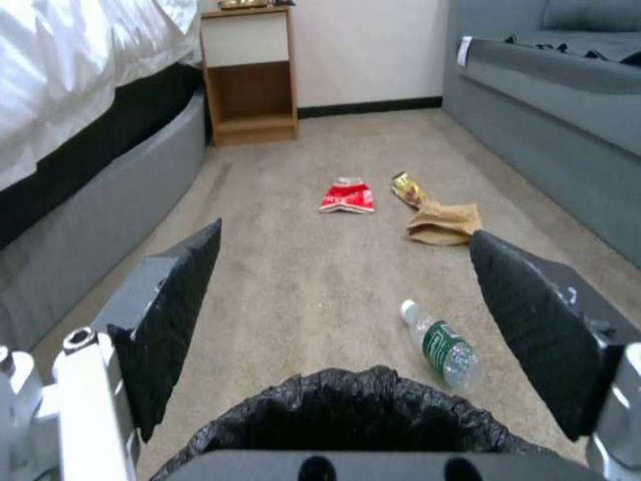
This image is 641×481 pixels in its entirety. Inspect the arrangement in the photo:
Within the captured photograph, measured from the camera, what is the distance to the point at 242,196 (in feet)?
3.68

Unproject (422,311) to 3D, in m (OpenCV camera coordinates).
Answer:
(0.209, 0.113, 0.669)

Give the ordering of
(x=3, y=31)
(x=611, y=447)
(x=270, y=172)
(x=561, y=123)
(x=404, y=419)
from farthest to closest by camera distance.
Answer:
1. (x=270, y=172)
2. (x=561, y=123)
3. (x=3, y=31)
4. (x=404, y=419)
5. (x=611, y=447)

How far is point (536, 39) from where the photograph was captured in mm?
1099

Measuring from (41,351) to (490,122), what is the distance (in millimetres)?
1477

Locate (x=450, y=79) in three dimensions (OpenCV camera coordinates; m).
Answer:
(0.662, -0.612, 1.670)

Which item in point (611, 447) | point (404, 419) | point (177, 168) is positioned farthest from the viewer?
point (177, 168)

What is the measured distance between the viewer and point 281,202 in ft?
3.55

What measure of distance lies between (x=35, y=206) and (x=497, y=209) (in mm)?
1117

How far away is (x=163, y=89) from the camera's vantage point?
44.37 inches

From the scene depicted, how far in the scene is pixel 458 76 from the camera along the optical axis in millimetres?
1563

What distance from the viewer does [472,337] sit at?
0.62 m

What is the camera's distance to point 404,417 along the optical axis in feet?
0.65

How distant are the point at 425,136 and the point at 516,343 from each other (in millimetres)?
1483

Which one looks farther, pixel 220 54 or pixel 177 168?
pixel 220 54

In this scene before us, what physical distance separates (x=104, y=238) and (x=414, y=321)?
0.75 metres

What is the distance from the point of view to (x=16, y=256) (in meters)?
0.59

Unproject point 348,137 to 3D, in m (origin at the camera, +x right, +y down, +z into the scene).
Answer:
(0.129, -0.351, 1.524)

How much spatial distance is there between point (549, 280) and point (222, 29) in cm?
151.3

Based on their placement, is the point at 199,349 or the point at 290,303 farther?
the point at 290,303

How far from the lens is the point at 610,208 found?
77.1 centimetres

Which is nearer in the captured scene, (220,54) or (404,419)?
(404,419)

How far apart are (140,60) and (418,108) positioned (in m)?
1.41
